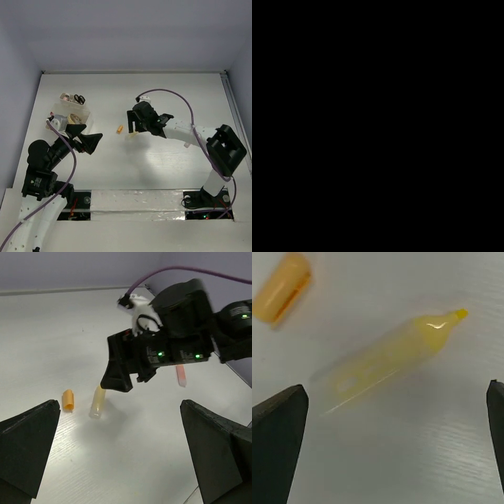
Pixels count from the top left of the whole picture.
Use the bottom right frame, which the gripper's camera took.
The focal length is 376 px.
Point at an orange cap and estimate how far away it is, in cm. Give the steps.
Pixel: (280, 286)
Opposite edges: (261, 320), (306, 257)
Size in the image = √((306 - 261)² + (320 - 257)²) = 77 px
Real size ≈ 4.3 cm
Depth = focal length × real size / size in the image = 376 × 4.3 / 77 = 21.0 cm
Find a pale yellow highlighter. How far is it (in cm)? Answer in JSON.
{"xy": [388, 355], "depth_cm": 20.8}
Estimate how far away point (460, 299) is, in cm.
20.7
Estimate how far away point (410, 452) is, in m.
0.22
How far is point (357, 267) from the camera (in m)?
0.21
